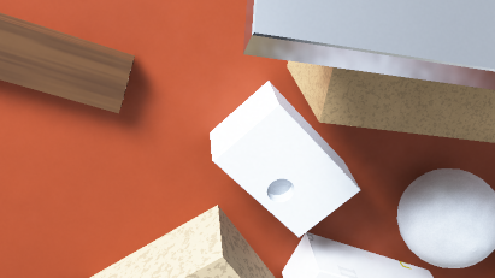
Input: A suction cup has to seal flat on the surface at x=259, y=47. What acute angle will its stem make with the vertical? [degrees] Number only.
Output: 52
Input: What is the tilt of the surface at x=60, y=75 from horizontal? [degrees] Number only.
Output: 0
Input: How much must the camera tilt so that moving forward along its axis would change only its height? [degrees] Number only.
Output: 26
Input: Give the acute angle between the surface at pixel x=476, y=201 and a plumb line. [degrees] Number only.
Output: 37
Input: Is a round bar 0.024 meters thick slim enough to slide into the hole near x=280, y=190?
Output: No
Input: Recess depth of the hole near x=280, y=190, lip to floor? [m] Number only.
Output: 0.007
